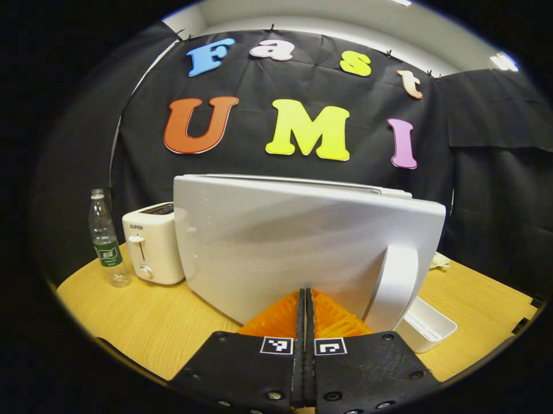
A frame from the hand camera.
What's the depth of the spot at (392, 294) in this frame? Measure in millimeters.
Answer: 90 mm
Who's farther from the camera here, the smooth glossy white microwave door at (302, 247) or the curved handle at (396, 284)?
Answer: the smooth glossy white microwave door
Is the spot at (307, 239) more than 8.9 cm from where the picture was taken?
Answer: yes
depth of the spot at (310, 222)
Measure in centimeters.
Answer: 13.6 cm
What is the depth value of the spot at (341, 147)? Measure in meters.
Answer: 0.688 m
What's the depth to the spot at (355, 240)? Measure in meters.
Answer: 0.121 m
